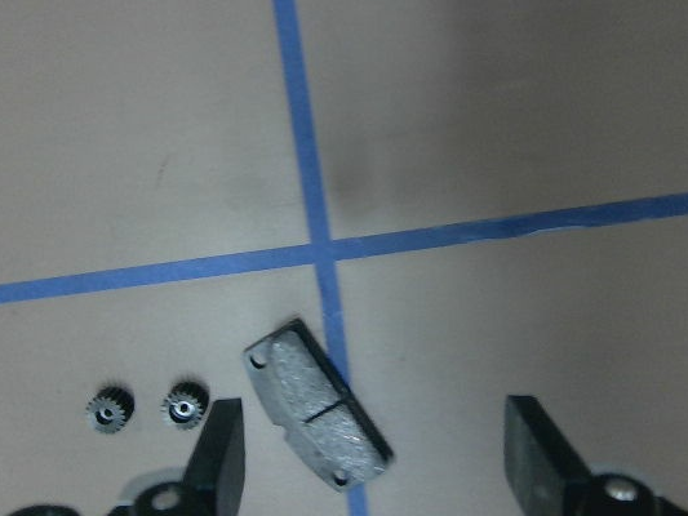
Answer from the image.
- camera-to-gear at (109, 412) distance: 31.8 cm
- width of the gear at (109, 412): 2.6 cm
